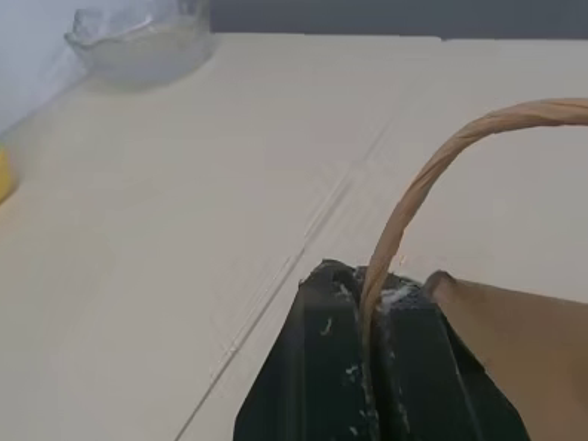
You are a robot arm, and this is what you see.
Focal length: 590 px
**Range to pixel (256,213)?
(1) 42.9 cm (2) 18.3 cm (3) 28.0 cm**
1

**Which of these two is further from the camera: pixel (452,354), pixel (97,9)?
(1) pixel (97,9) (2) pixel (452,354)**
1

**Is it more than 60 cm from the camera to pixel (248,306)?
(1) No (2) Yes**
1

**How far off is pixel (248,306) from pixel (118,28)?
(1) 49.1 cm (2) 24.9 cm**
1

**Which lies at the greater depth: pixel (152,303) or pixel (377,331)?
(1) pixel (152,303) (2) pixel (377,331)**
1

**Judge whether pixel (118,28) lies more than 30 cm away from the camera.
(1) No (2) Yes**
2

